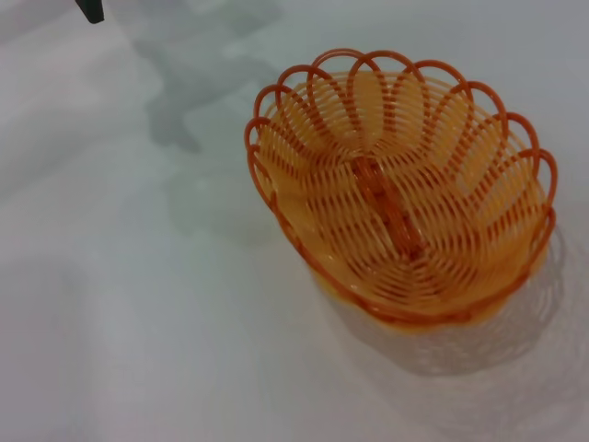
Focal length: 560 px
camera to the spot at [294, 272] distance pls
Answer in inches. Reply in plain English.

From the lens, the spot at [294, 272] is about 12.1 in away.

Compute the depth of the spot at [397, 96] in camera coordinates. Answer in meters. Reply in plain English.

The spot at [397, 96] appears at a camera distance of 0.331 m.

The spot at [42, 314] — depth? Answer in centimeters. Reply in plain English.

The camera sees the spot at [42, 314] at a depth of 30.2 cm.

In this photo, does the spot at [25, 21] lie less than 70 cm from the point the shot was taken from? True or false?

True

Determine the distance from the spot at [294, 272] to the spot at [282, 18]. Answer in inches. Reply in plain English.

Taking depth into account, the spot at [294, 272] and the spot at [282, 18] are 10.6 in apart.

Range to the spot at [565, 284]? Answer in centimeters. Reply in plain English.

The spot at [565, 284] has a depth from the camera of 28.9 cm.

